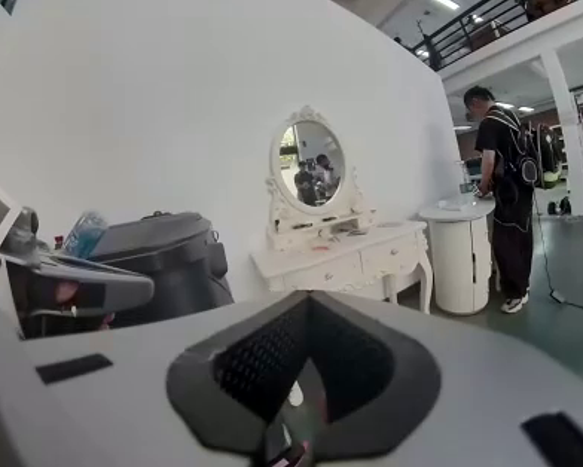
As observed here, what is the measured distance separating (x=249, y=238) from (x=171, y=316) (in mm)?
781

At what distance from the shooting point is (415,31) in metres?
3.798

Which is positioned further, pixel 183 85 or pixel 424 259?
pixel 424 259

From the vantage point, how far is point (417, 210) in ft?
5.619

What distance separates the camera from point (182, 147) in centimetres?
110.5

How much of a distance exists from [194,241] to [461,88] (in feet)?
15.659

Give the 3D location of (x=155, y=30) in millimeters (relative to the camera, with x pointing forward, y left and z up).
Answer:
(915, 880, 1176)

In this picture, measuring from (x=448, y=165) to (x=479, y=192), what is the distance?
65.2 centimetres

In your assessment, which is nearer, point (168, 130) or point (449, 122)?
point (168, 130)

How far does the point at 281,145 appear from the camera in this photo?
1309mm

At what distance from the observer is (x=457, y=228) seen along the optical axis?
123.3 centimetres

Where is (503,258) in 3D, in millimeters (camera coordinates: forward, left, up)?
(1243, -1481, -255)

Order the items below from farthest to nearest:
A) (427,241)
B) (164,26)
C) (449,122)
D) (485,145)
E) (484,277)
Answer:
1. (449,122)
2. (427,241)
3. (484,277)
4. (485,145)
5. (164,26)

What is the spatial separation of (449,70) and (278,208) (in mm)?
4253

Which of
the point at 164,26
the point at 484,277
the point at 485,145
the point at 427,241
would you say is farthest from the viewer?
the point at 427,241

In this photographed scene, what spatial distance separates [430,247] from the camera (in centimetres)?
153.9

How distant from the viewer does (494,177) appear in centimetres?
116.2

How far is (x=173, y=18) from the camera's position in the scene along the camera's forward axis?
3.055ft

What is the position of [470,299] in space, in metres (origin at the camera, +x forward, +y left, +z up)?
(1.306, -1.207, -0.516)

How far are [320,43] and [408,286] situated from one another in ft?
6.910

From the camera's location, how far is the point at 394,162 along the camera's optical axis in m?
1.594

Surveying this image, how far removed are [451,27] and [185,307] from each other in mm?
5798
